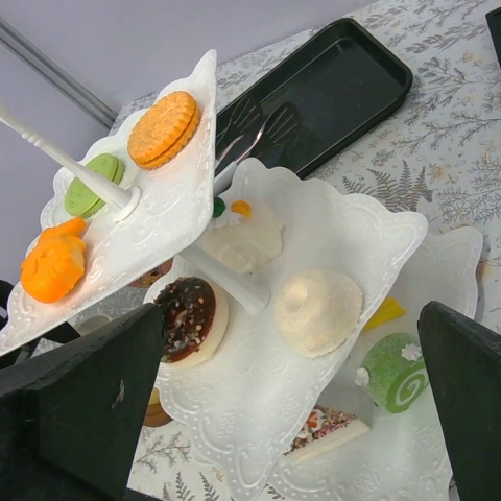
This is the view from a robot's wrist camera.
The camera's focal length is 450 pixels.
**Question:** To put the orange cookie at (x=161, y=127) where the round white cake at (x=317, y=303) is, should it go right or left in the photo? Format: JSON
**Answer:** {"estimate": "right"}

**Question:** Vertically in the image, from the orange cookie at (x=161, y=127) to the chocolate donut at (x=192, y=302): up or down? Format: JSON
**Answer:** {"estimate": "down"}

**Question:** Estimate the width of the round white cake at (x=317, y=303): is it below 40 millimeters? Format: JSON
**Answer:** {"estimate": false}

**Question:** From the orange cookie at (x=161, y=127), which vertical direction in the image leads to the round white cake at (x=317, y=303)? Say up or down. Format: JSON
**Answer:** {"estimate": "down"}

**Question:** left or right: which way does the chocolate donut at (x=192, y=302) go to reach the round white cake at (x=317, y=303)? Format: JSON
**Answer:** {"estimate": "right"}

